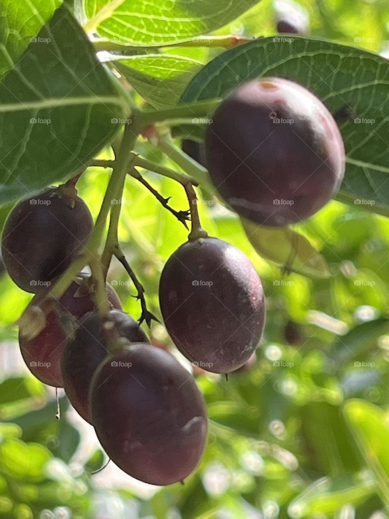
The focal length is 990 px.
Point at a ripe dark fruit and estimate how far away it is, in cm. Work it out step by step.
Location: (275, 151)
Opposite edges: (246, 84), (303, 219)
Span in pixels = √((303 - 246)² + (219 - 84)²) = 147 px
Physical span ≈ 1.8 cm
Depth = focal length × physical span / span in pixels = 990 × 1.8 / 147 = 12.1 cm
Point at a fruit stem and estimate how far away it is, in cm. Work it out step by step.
Location: (98, 224)
Opposite edges: (31, 337), (136, 119)
Span in pixels = √((136 - 31)² + (337 - 119)²) = 242 px
Physical span ≈ 3.2 cm
Depth = focal length × physical span / span in pixels = 990 × 3.2 / 242 = 13.1 cm
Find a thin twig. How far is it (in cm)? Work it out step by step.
Location: (138, 287)
Opposite edges: (118, 246), (150, 326)
Span in pixels = √((150 - 118)² + (326 - 246)²) = 86 px
Physical span ≈ 1.2 cm
Depth = focal length × physical span / span in pixels = 990 × 1.2 / 86 = 13.8 cm
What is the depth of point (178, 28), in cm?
15.1
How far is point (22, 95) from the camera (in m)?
0.129
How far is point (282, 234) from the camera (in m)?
0.148
